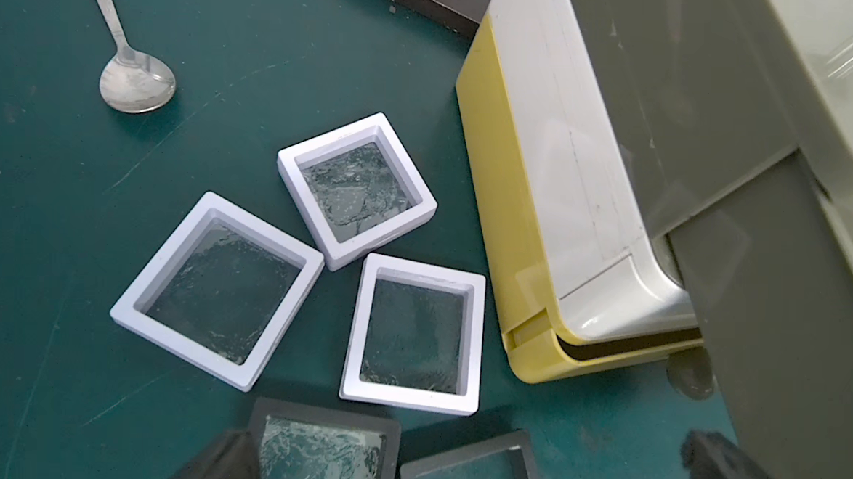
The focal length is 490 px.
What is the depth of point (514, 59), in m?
0.27
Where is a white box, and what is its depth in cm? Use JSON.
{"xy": [214, 216], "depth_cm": 25.4}
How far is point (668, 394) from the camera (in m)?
0.30
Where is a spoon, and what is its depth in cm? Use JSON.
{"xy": [136, 83], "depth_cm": 27.0}
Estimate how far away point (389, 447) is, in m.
0.23
